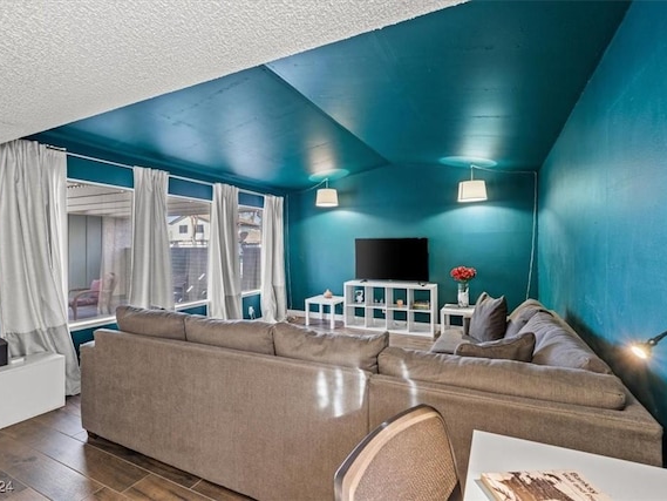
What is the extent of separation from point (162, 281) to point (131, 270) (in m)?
0.38

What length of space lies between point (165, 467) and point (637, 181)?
9.34ft

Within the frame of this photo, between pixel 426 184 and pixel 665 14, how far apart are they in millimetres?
4439

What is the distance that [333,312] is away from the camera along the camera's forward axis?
18.8 feet

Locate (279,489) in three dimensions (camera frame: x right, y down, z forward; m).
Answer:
(-0.27, 1.17, 1.74)

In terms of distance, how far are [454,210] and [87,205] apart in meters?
4.84

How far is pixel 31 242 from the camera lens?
2983mm

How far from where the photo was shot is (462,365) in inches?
60.7

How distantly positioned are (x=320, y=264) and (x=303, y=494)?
16.4ft

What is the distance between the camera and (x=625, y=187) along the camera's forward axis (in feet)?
5.59

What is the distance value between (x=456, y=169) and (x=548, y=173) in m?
1.58

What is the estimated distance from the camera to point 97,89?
165 cm

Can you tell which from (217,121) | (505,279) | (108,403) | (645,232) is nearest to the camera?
(645,232)

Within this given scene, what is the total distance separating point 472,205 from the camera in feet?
17.9

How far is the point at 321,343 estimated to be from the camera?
5.92 feet

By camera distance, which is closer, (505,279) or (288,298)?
(505,279)

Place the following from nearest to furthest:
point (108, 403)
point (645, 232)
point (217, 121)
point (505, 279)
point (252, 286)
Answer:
1. point (645, 232)
2. point (108, 403)
3. point (217, 121)
4. point (505, 279)
5. point (252, 286)

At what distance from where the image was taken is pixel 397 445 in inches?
34.1

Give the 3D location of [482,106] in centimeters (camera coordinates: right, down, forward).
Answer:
(120, -117, 292)

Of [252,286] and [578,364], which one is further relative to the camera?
[252,286]

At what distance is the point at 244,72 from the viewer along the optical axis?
2.60 meters

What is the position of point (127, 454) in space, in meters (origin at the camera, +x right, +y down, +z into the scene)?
(-1.31, 1.29, 2.22)
